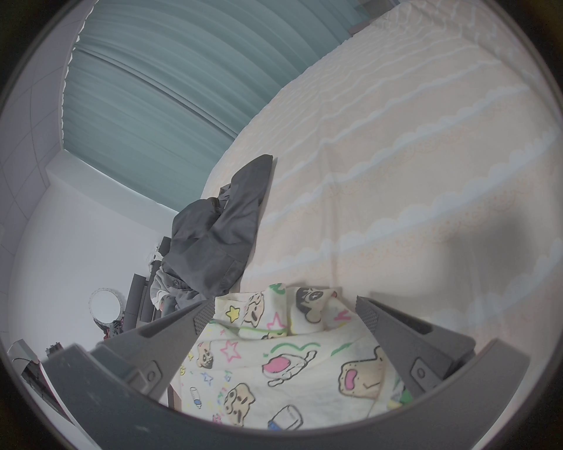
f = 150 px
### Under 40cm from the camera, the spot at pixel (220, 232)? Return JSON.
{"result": true}

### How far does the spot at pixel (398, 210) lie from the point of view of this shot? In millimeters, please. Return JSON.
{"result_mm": 103}

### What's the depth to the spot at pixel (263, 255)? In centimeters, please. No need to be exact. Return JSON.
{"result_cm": 21}

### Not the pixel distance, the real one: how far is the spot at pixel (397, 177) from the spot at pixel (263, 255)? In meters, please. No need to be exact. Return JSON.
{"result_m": 0.18}

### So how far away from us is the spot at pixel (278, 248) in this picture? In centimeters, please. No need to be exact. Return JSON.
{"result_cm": 19}

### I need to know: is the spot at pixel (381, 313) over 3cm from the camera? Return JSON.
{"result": true}

